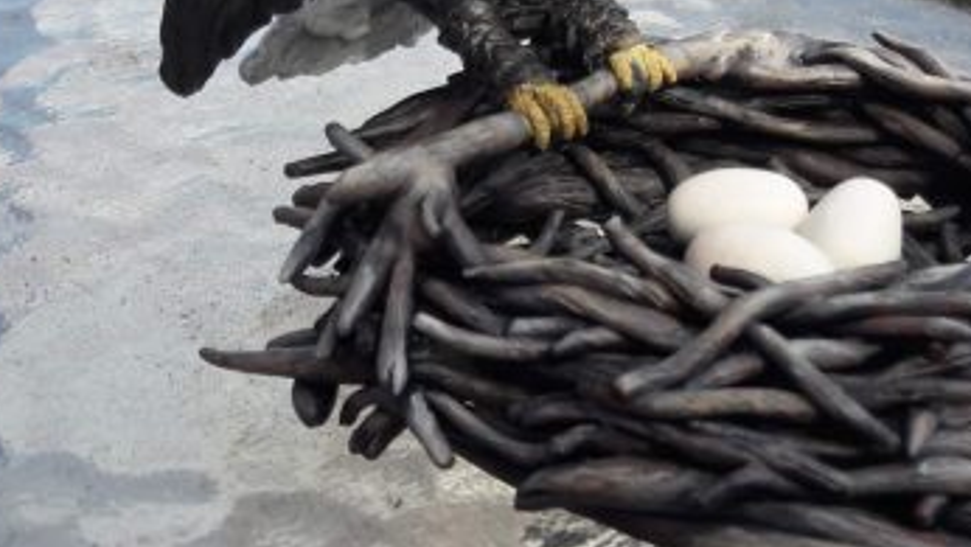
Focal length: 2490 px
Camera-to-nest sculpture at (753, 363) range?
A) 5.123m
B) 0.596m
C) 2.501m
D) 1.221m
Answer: B
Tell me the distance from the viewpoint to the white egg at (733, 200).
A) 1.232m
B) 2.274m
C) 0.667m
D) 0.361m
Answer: C
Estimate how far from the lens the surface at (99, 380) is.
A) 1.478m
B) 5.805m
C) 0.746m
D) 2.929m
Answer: C
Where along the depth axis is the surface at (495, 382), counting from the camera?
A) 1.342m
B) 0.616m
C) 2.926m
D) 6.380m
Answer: B
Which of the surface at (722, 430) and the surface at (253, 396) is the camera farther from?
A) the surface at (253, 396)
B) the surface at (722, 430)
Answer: A
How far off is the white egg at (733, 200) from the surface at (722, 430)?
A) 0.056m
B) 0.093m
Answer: B
